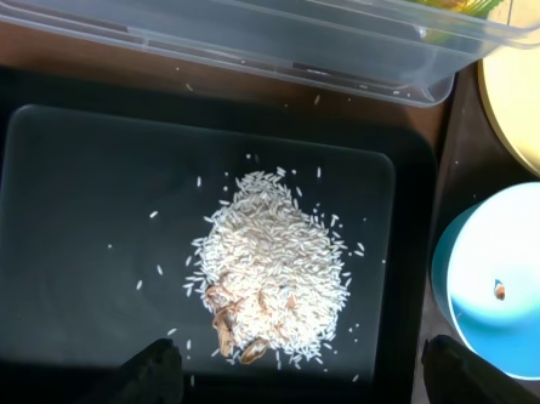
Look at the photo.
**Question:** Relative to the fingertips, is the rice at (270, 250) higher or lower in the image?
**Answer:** higher

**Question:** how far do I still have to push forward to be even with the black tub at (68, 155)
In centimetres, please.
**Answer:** 16.2cm

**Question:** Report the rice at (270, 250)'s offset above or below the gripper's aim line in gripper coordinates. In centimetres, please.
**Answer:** 5.5cm down

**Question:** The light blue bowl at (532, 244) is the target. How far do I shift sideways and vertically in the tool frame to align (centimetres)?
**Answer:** 16.6cm right and 6.7cm down

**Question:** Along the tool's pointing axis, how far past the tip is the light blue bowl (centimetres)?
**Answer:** 17.2cm

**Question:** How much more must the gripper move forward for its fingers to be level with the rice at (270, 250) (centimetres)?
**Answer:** 14.4cm

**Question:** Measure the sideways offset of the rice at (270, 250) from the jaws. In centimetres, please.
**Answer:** 1.8cm left

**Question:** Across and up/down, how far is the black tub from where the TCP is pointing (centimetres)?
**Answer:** 14.1cm left and 0.1cm up

